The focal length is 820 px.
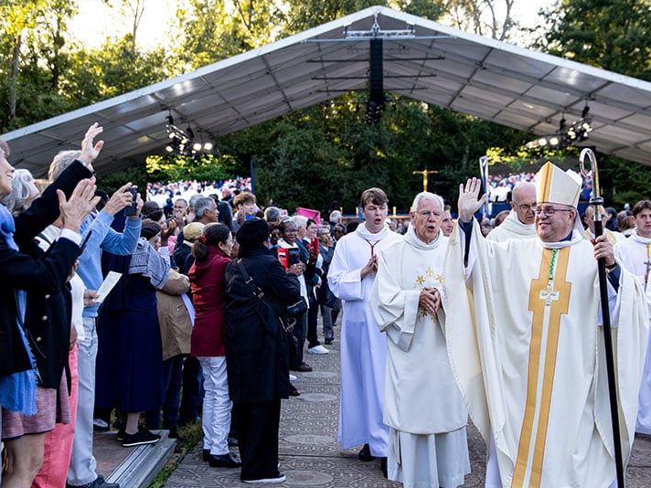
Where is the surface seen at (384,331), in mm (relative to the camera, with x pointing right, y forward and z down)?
(418, 5859, 620)

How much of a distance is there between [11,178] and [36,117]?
30.5m

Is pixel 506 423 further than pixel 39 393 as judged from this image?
Yes

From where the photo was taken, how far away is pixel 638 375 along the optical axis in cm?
491

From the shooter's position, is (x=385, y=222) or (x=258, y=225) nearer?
(x=258, y=225)

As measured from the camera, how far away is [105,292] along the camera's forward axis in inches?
196

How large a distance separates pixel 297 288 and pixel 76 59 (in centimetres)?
3442

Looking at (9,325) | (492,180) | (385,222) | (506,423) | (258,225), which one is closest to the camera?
(9,325)

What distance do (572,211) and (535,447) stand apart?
1.47m

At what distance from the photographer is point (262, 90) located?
2032cm

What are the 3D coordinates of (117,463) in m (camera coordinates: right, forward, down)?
(-1.51, 5.90, 1.59)

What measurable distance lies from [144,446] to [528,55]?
11.9 meters

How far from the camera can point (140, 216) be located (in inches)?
223

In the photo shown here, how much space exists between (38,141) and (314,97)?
895cm

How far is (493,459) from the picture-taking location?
197 inches

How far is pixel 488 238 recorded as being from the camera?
21.5ft

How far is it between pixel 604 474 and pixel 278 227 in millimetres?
5291

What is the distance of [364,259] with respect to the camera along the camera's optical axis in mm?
7363

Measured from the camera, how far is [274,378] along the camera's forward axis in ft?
19.3

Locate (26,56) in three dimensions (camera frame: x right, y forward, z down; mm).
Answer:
(-13189, 35857, -8278)

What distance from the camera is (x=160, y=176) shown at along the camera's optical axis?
2976cm

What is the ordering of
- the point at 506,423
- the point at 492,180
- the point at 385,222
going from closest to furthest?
the point at 506,423, the point at 385,222, the point at 492,180
